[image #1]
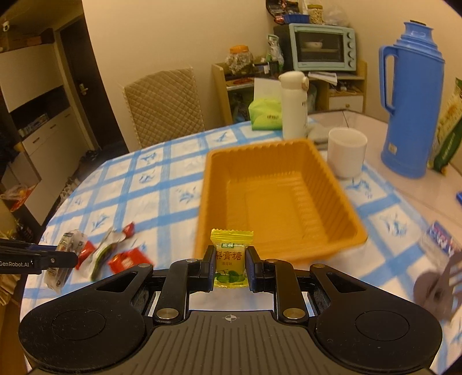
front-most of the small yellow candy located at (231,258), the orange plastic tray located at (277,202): the small yellow candy
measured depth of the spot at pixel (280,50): 1042mm
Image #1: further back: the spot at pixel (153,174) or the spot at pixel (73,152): the spot at pixel (73,152)
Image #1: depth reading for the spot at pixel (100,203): 485mm
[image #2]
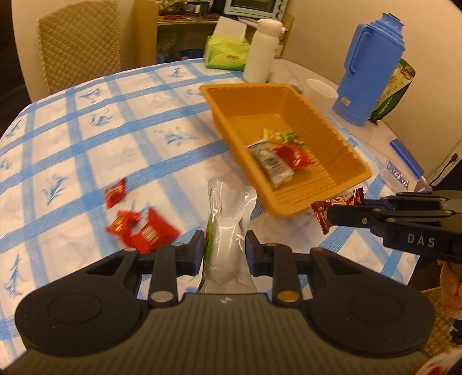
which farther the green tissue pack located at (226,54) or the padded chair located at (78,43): the padded chair
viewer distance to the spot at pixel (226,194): 161mm
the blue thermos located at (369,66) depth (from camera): 407mm
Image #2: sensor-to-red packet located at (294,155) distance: 340mm
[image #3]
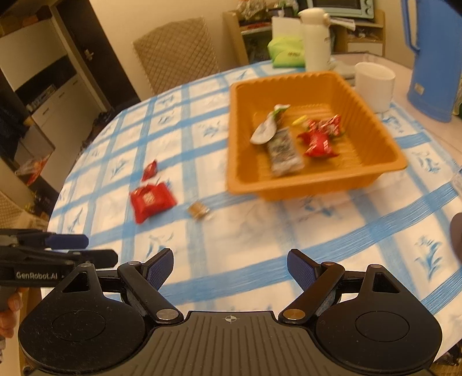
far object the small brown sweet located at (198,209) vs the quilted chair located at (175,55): the quilted chair
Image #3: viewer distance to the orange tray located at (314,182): 205mm
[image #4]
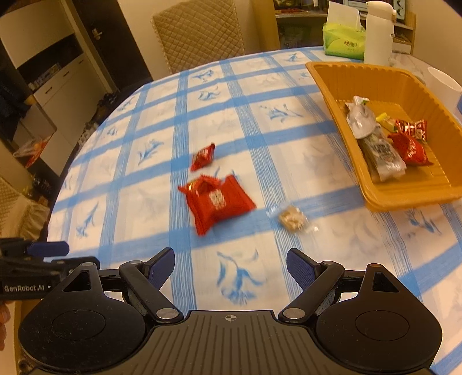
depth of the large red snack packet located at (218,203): 216mm
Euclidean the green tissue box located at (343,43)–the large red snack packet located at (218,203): 522mm
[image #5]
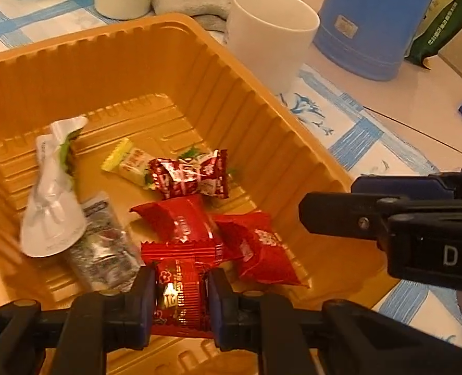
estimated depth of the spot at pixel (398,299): 272mm
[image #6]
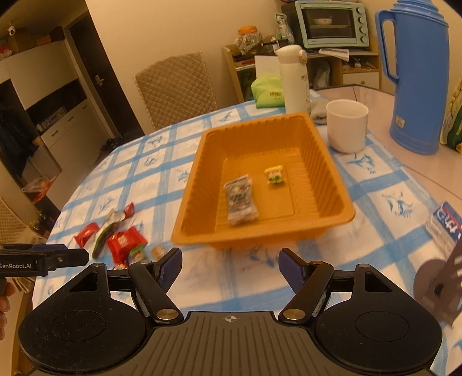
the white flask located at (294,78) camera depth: 429mm
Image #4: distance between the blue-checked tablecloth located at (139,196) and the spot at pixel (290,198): 202mm
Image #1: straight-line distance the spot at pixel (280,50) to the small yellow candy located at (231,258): 1331mm
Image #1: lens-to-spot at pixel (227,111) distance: 1121mm
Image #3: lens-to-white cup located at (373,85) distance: 284mm
